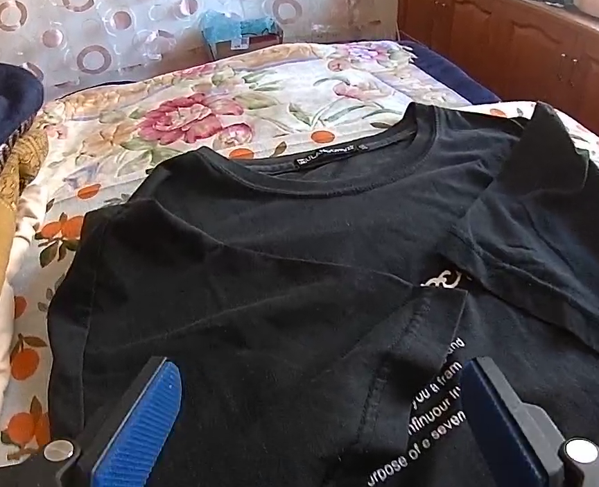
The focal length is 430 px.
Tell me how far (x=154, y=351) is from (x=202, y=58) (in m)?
1.898

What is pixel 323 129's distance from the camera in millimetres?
899

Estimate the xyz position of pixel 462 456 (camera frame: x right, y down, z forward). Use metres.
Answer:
(0.066, 0.088, 0.152)

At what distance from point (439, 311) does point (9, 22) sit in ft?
6.533

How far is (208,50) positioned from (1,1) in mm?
1009

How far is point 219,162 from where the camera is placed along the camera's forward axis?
0.300m

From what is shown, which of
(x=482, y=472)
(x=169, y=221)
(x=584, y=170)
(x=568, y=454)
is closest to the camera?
(x=568, y=454)

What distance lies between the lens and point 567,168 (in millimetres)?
277

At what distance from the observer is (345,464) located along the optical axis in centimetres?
14.4

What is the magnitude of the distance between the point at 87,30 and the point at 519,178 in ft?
6.114

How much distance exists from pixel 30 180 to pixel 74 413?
0.189 meters

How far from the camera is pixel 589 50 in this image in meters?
1.094

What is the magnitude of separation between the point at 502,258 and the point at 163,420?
208 millimetres

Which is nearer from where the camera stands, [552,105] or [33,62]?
[552,105]

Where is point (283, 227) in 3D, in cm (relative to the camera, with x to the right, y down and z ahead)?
(-1.0, -0.9, 25.5)

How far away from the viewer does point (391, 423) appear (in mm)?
157

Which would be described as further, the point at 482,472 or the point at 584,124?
the point at 584,124

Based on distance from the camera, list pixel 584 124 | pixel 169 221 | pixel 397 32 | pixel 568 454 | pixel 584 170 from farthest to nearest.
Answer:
1. pixel 397 32
2. pixel 584 124
3. pixel 584 170
4. pixel 169 221
5. pixel 568 454

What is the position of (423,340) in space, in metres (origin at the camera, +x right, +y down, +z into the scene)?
(0.056, 0.044, 0.184)

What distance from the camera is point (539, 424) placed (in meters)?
0.076

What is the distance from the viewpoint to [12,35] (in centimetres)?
138.4

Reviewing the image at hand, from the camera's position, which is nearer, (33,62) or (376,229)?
(376,229)

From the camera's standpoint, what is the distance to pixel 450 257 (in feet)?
0.779
